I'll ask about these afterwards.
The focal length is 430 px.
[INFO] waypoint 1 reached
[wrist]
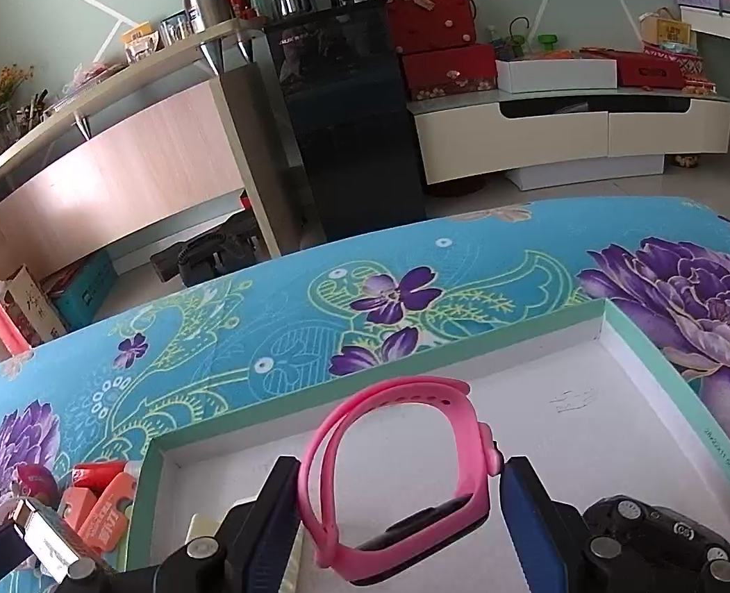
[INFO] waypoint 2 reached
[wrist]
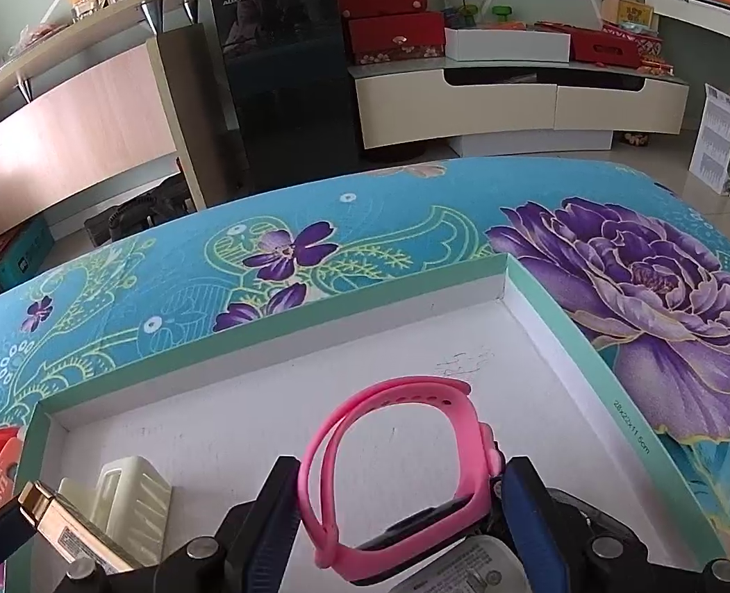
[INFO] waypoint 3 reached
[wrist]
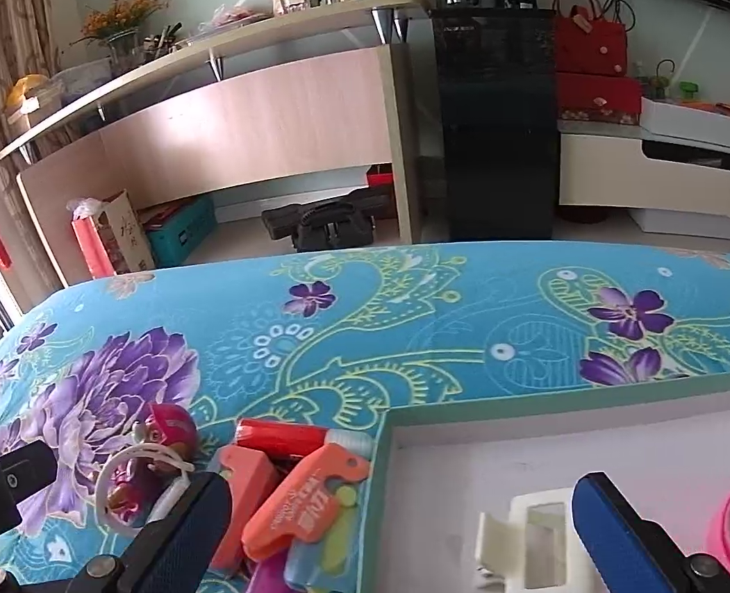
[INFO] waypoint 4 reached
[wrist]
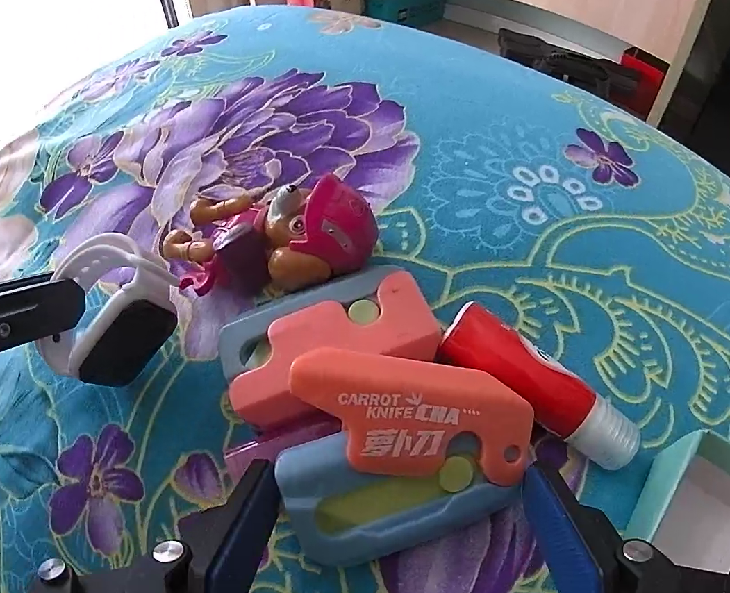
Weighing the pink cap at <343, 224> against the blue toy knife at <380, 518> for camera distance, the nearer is the blue toy knife.
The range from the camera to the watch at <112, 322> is 11.6 centimeters.
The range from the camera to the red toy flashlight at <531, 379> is 12.2 centimeters.
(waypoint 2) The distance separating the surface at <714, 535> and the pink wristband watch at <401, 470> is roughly 13.0 centimeters.
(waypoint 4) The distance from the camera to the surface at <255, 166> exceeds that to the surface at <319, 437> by 9.5 centimeters.
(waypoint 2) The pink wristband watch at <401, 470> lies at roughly 16.7 centimeters from the camera.
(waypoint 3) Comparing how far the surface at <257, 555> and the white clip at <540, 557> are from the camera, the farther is the surface at <257, 555>.
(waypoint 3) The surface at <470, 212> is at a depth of 122.8 centimeters.
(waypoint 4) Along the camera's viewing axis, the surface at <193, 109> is 25.4 centimeters out.
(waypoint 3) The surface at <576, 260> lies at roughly 32.6 centimeters from the camera.
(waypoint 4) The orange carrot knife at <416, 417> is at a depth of 10.6 centimeters.
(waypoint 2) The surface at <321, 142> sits 118.5 centimeters from the camera.
